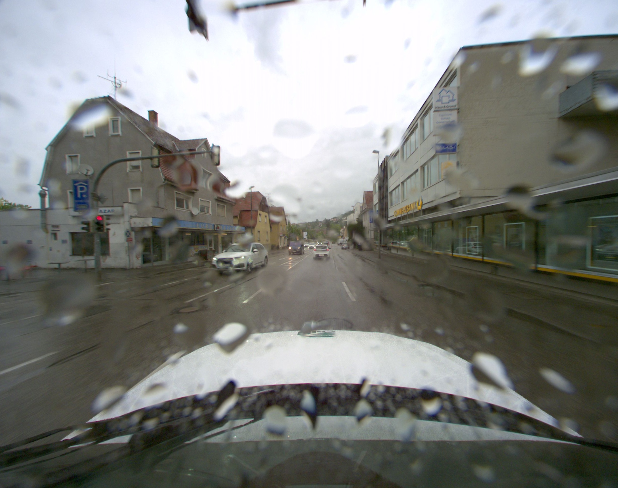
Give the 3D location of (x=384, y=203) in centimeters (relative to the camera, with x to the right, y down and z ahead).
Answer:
(898, -486, 2924)

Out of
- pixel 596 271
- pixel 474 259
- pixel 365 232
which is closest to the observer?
pixel 596 271

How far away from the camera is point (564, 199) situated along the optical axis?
6.02 m

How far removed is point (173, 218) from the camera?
19.0 meters

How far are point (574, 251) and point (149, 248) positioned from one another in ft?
70.6

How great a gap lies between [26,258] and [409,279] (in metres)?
24.8

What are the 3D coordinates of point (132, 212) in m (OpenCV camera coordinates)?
(-11.93, -1.97, 15.30)

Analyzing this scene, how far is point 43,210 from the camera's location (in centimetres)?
1540

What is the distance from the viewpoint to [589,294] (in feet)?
19.3

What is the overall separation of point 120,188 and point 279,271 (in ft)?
50.6

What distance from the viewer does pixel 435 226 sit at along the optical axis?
16652 mm

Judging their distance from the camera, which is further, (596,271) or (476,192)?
(476,192)

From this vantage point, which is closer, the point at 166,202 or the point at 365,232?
the point at 166,202

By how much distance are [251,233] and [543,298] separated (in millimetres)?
36029

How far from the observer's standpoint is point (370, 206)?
44556 millimetres

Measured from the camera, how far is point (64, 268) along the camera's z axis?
15650 mm

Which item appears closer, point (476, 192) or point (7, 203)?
point (476, 192)

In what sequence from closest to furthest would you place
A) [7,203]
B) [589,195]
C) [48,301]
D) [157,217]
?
1. [589,195]
2. [48,301]
3. [157,217]
4. [7,203]

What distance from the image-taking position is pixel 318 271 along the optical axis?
519 inches

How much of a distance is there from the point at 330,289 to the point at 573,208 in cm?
752

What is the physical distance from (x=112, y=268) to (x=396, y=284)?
57.2ft

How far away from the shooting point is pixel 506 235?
28.3 feet

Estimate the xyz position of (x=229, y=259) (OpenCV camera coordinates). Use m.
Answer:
(-4.48, 0.91, 12.40)
